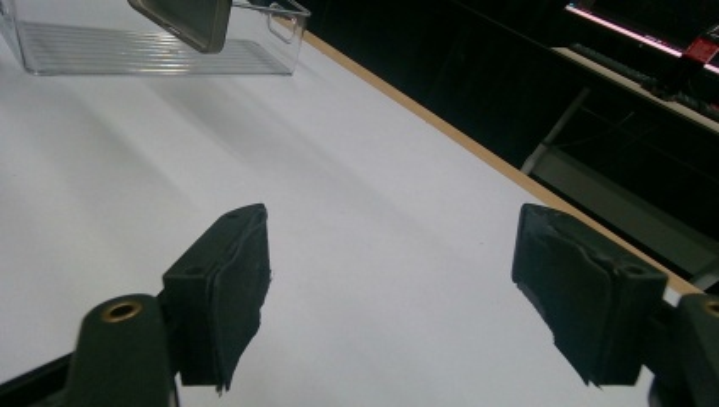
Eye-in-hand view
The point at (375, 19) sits 1.519 m from the camera.
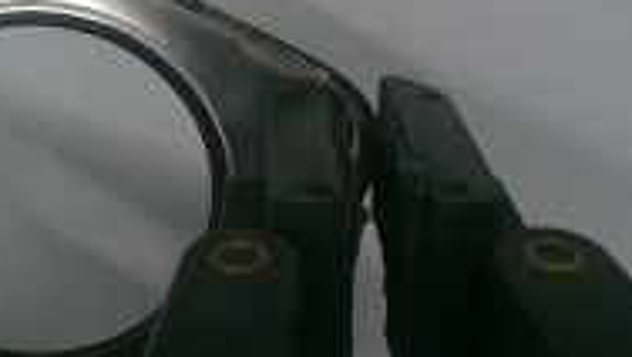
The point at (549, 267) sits 0.069 m from the camera.
